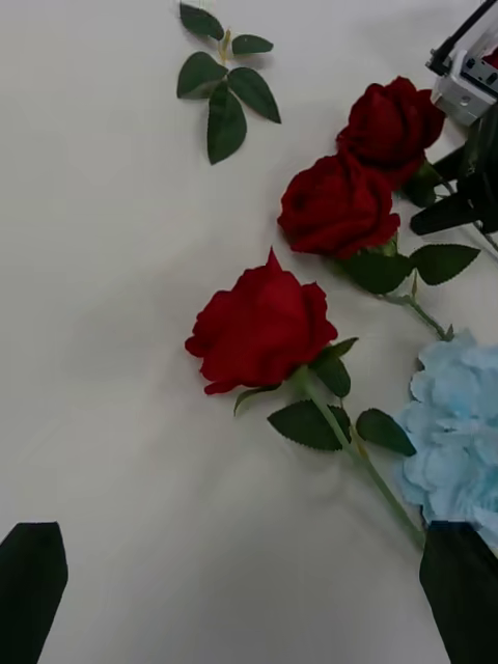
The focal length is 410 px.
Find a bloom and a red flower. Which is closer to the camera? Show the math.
Bloom: at (393, 130), depth ≈ 34.0 cm
Red flower: at (267, 324), depth ≈ 20.7 cm
Comparison: 20.7 < 34.0
Answer: red flower
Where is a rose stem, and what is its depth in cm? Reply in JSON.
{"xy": [378, 480], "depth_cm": 27.5}
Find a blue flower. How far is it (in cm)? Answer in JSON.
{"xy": [451, 420], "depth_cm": 27.2}
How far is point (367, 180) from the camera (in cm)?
29.1
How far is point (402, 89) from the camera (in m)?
0.340
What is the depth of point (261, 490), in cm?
25.2
